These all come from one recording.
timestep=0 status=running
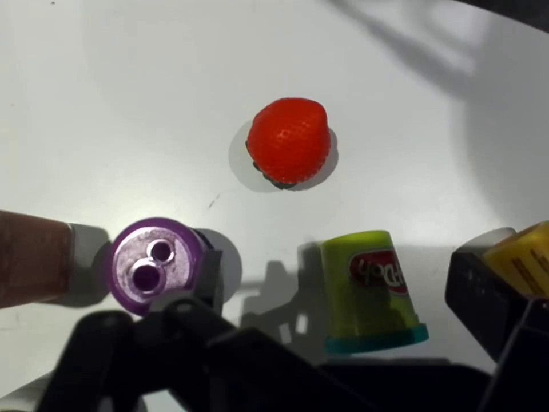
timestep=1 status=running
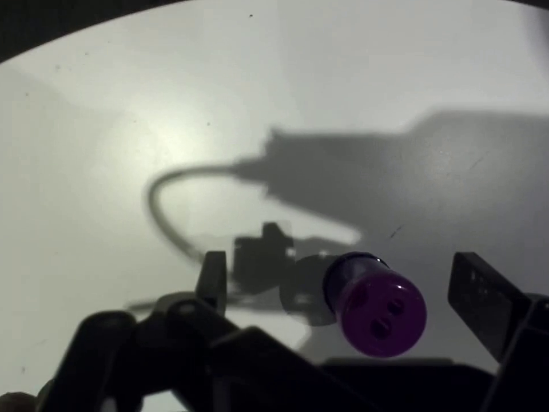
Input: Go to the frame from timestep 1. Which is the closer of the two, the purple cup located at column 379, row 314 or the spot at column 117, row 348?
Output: the spot at column 117, row 348
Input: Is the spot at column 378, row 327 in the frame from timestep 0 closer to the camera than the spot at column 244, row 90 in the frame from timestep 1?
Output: yes
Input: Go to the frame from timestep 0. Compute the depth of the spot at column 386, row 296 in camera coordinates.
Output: 204 millimetres
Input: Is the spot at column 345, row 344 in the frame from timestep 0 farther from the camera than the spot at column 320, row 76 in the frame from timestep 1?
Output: no
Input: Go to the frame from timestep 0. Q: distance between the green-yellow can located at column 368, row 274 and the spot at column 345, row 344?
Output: 35 millimetres
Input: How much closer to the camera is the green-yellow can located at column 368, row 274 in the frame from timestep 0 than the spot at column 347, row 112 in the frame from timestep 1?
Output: 53 millimetres
